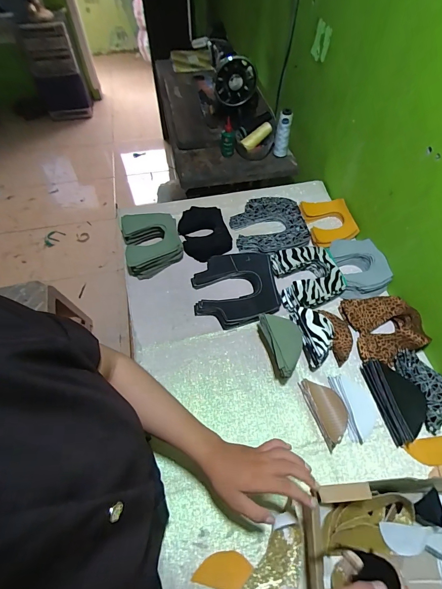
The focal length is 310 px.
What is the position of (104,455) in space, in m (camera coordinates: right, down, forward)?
(-0.096, 0.133, 0.261)

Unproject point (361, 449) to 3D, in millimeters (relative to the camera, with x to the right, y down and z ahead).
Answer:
(252, 278, 560)

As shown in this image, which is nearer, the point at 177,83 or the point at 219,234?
the point at 219,234

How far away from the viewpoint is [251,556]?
479mm

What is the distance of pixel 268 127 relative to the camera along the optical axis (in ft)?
3.231

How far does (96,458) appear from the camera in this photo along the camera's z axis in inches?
10.00

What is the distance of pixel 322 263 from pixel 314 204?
0.752 ft

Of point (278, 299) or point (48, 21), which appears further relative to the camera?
point (48, 21)

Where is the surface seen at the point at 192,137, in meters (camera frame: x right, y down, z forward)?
(-0.095, -0.534, 1.060)

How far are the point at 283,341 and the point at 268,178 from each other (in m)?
0.607

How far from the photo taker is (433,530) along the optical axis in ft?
1.591

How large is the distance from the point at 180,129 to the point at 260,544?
120.6 centimetres

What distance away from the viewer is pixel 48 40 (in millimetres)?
1779

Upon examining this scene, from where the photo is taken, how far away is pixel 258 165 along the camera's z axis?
3.288 ft

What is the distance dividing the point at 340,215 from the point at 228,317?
445mm

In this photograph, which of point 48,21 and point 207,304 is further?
point 48,21

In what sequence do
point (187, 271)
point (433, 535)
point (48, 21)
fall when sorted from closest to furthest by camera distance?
1. point (433, 535)
2. point (187, 271)
3. point (48, 21)

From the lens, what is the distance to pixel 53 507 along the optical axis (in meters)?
0.212

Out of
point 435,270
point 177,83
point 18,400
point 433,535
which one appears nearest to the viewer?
point 18,400

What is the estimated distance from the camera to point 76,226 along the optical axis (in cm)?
175.2

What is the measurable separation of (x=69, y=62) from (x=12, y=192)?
0.867m

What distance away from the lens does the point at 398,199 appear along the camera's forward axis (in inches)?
26.06

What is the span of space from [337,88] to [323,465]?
0.985 m
